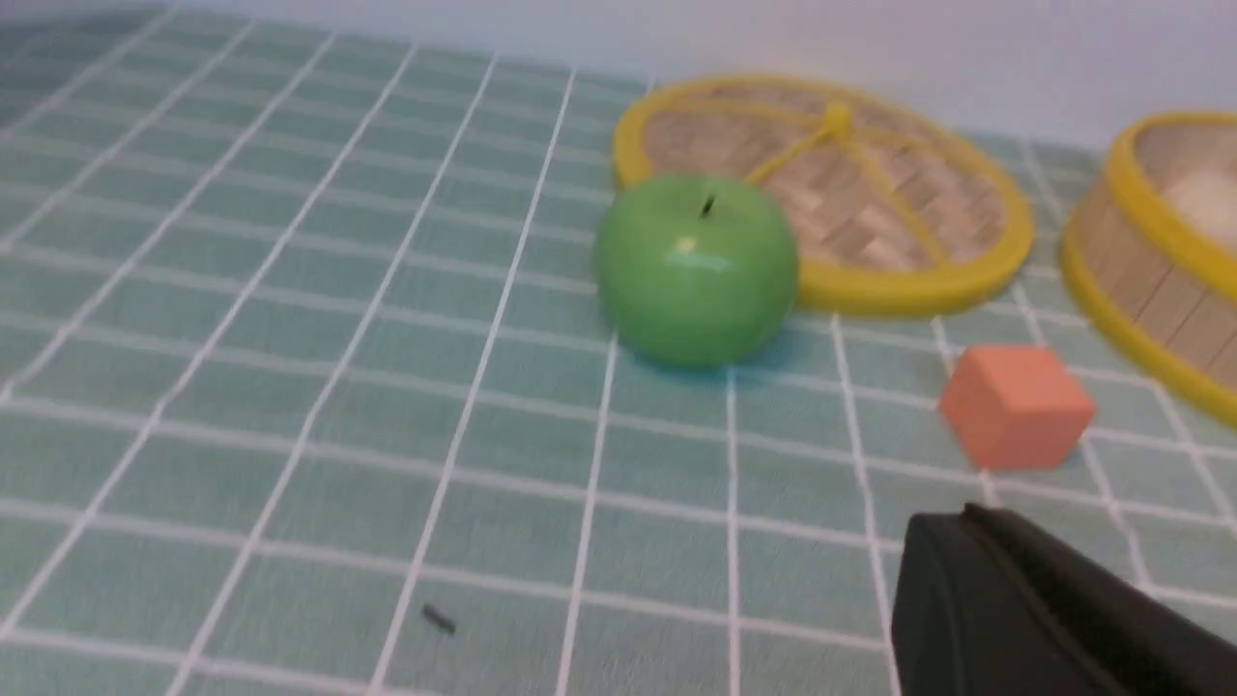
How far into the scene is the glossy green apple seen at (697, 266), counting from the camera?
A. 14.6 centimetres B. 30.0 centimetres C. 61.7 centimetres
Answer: B. 30.0 centimetres
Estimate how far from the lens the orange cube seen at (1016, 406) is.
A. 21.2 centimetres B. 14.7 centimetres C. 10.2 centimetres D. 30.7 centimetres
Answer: D. 30.7 centimetres
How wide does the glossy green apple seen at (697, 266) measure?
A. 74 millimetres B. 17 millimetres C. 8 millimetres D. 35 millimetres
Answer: A. 74 millimetres
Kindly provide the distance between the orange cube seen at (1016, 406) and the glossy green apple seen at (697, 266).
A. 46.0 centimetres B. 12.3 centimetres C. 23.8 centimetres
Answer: B. 12.3 centimetres
